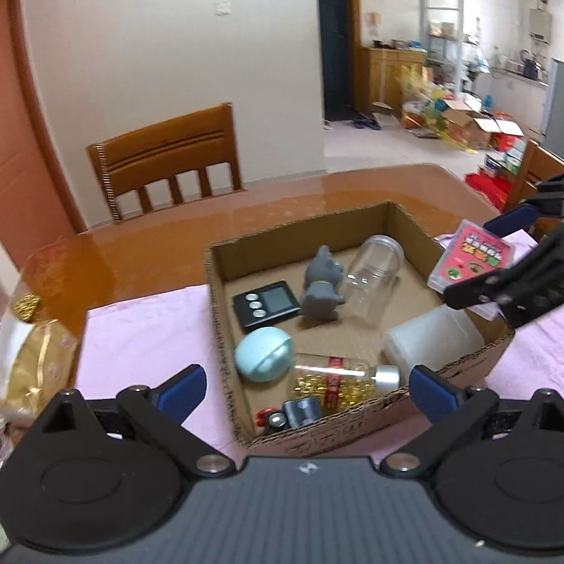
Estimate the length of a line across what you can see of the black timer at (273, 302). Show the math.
True span ≈ 6.9 cm
Edge pixels: (237, 315), (294, 296)
Span in the image = √((294 − 237)² + (315 − 296)²) = 60 px
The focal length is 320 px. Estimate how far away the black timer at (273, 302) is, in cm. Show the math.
Depth = focal length × true span ÷ span in the image = 320 × 6.9 ÷ 60 = 36.8 cm
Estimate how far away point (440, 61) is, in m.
3.032
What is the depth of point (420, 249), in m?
0.380
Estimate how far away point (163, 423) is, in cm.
7.3
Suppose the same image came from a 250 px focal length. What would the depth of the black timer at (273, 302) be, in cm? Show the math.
Depth = focal length × true span ÷ span in the image = 250 × 6.9 ÷ 60 = 28.8 cm
